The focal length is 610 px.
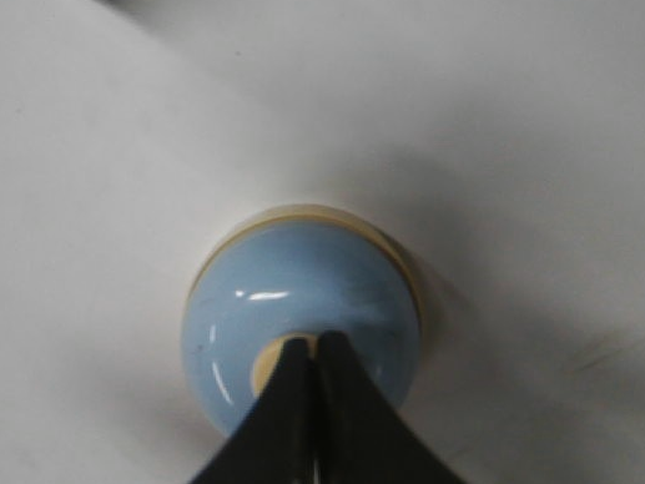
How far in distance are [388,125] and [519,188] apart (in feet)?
0.129

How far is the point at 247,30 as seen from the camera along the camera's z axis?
16.0 cm

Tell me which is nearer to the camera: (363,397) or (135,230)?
(363,397)

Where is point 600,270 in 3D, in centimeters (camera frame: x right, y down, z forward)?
(7.6, 0.8, 17.1)

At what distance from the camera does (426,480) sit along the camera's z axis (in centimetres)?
7.1

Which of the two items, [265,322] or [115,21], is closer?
[265,322]

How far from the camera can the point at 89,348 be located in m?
0.172

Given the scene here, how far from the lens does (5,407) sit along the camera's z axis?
6.84 inches

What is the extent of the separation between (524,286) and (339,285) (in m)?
0.064

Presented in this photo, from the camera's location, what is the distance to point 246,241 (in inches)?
5.64

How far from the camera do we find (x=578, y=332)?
173mm

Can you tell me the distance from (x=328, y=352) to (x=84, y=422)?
0.336ft

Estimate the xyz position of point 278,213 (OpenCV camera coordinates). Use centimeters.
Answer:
(-1.2, -0.8, 16.3)

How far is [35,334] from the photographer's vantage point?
6.73 inches

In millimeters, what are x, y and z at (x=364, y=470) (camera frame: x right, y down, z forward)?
(5, 26, 73)

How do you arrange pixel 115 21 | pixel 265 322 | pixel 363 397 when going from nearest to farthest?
pixel 363 397, pixel 265 322, pixel 115 21

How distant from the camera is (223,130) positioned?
0.537 feet

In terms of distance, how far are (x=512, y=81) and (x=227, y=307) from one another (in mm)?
95

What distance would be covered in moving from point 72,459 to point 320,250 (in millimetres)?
100

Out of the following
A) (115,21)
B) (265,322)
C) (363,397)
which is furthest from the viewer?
(115,21)

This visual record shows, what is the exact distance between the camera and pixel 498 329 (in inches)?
6.80

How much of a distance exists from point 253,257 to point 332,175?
0.039 metres

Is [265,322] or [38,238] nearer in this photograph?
[265,322]
